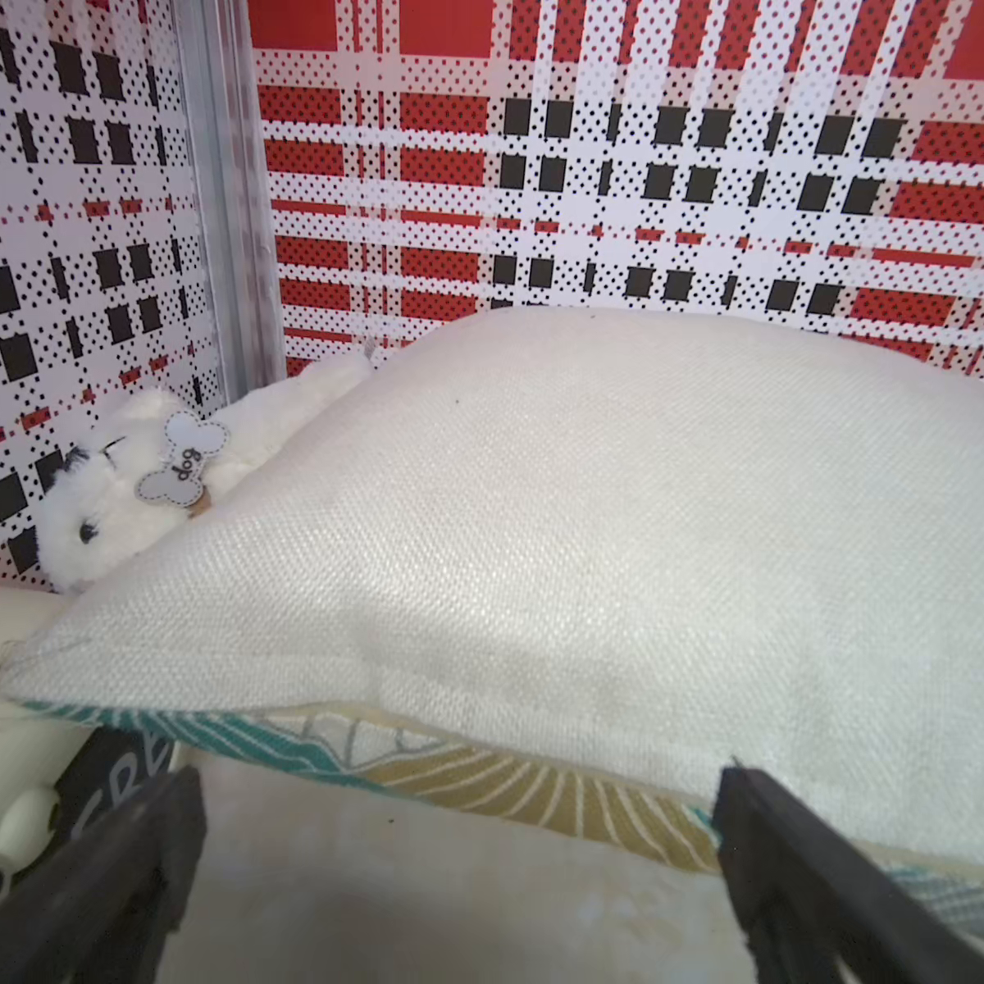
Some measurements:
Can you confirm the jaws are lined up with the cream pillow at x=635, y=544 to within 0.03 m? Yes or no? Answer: No.
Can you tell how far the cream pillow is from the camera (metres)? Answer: 0.155
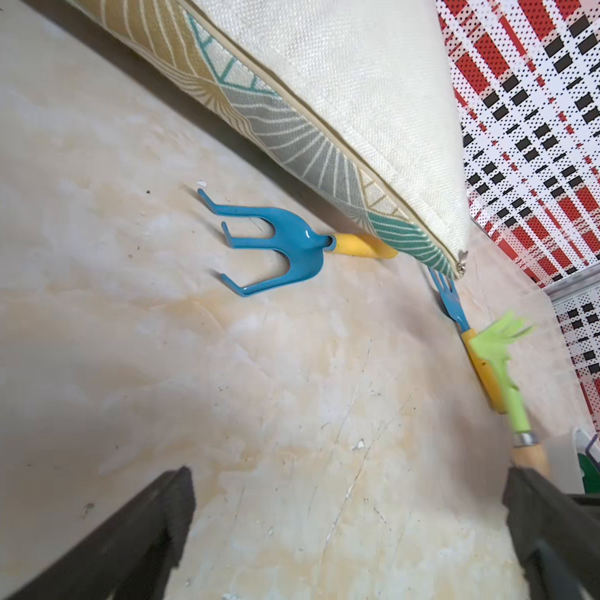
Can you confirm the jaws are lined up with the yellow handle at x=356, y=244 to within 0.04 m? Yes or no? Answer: Yes.
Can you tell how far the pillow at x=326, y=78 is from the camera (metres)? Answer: 0.200
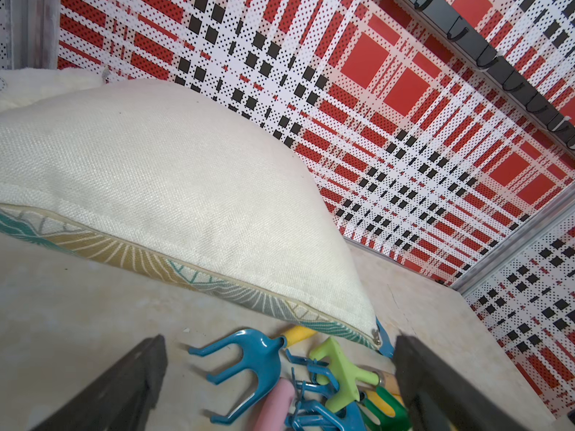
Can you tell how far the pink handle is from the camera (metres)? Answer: 0.248
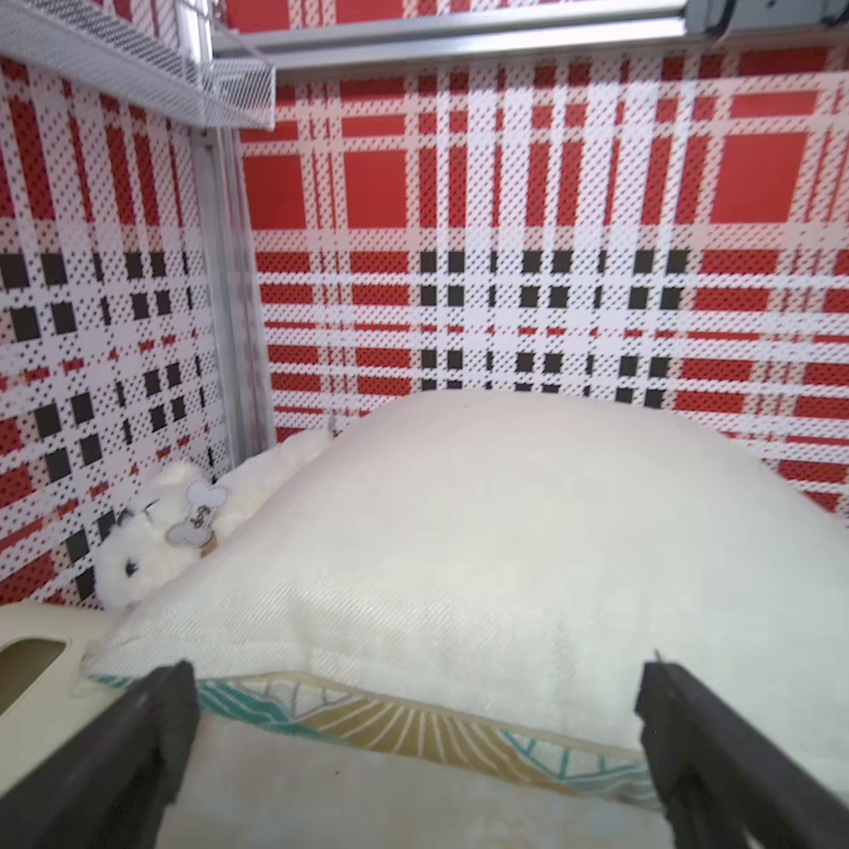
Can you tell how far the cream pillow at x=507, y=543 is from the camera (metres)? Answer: 0.228
